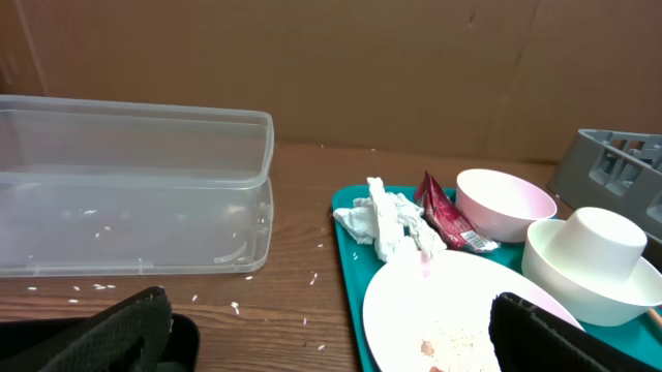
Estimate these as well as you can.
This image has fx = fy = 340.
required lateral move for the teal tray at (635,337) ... Right.
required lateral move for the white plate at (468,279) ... Right.
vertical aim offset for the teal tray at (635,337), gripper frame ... Down: 18.8 centimetres.
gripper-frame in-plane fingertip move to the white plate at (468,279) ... Right: 13.1 centimetres / down: 15.0 centimetres.
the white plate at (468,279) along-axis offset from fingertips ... 18.0 centimetres.
